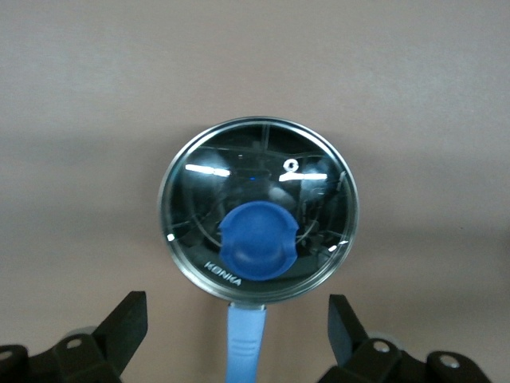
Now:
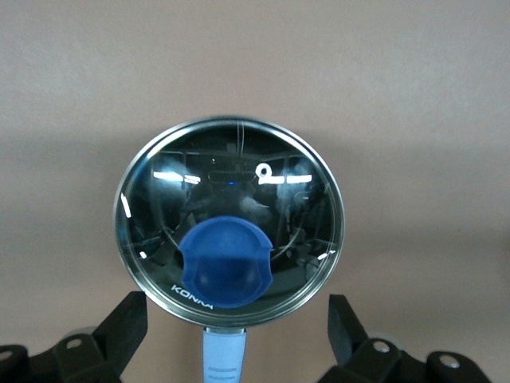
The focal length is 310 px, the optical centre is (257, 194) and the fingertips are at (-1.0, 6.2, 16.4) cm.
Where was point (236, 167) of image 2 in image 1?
[260, 162]
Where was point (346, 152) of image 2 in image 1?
[360, 153]
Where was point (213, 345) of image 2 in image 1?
[236, 319]
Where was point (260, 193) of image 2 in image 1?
[287, 184]
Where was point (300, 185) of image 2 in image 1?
[321, 179]
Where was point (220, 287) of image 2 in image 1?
[251, 262]
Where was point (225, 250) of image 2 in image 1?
[257, 230]
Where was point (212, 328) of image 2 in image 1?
[237, 303]
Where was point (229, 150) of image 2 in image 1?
[255, 147]
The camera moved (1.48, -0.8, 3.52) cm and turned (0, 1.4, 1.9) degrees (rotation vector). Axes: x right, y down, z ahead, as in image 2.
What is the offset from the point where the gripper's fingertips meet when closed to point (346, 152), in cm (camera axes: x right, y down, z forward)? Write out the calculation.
In image 1: (360, 153)
Lens distortion: small
With the camera's turn undone = (360, 153) rotated by (0, -1.4, -1.9) degrees = (350, 150)
Disparity in x = 350 - 346 = 4 px, too small to triangulate
Estimated depth: about 31.0 cm
Right of the camera = (x - centre x) * depth / focal length = (346 - 257) * 31.0 / 310 = 8.9 cm
Down from the camera = (y - centre y) * depth / focal length = (152 - 194) * 31.0 / 310 = -4.2 cm
Offset = (right, down, depth) - fingertips = (8.9, -4.2, 31.0) - (-1.0, 6.2, 16.4) = (9.9, -10.4, 14.6) cm
If I closed now, would that point be between the fingertips? no
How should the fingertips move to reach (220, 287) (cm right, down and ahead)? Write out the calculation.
In image 1: (251, 262)
Lens distortion: small
With the camera's turn undone = (251, 262) rotated by (0, -1.4, -1.9) degrees = (246, 262)
Disparity in x = 246 - 220 = 26 px
Pixels from centre = 246 - 257 = -11 px
Depth = (focal length * move right - pixels from centre * move ahead) / disparity = (310 * 1.48 - (-11) * 3.52) / 26 = (458.8 - (-38.72)) / 26 = 497.52 / 26 = 19.1 cm
Right of the camera = (x - centre x) * depth / focal length = (220 - 257) * 19.1 / 310 = -2.3 cm
Down from the camera = (y - centre y) * depth / focal length = (287 - 194) * 19.1 / 310 = 5.7 cm
Offset = (right, down, depth) - fingertips = (-2.3, 5.7, 19.1) - (-1.0, 6.2, 16.4) = (-1.3, -0.5, 2.7) cm
If I closed now, would that point be between the fingertips? no
